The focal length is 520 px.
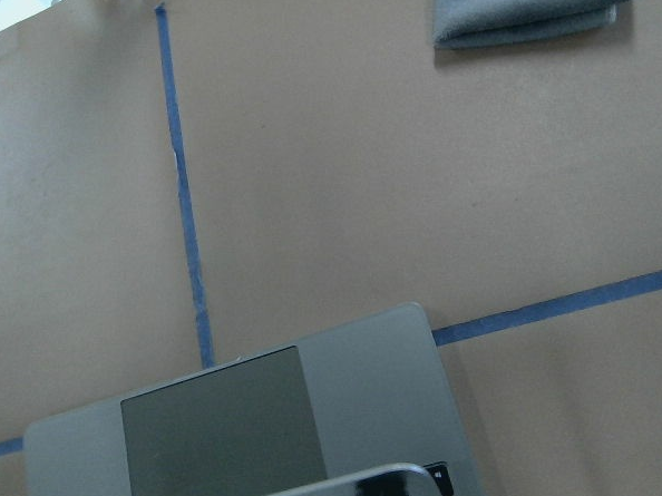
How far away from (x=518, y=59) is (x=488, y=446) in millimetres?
249

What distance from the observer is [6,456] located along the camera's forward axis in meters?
0.39

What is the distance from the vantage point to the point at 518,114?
338 mm

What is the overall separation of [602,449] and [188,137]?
0.35 metres

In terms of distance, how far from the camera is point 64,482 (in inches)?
14.17

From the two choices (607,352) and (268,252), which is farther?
(268,252)

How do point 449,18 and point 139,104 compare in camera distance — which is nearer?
point 449,18

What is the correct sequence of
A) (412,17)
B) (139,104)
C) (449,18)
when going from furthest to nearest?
(139,104)
(412,17)
(449,18)

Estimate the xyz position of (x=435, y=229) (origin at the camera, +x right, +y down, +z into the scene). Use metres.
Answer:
(0.068, -0.012, 0.335)

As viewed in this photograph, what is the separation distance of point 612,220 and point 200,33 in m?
0.35

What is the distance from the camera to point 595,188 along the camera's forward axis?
0.31 m

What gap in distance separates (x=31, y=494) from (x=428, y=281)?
316 millimetres

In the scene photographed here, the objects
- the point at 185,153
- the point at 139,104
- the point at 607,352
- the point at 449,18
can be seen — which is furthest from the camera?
the point at 139,104

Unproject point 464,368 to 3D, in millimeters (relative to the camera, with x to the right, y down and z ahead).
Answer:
(80, 72, 308)

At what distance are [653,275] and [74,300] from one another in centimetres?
40.4

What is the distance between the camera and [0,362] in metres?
0.41

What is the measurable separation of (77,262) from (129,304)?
6.6 cm

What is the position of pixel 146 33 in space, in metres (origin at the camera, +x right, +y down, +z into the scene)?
(-0.164, -0.190, 0.458)

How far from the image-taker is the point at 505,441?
0.29m

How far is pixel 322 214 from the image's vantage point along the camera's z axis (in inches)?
14.25

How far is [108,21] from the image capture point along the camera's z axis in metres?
0.48

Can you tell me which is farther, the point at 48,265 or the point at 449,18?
the point at 48,265

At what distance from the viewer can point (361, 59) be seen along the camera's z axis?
384mm
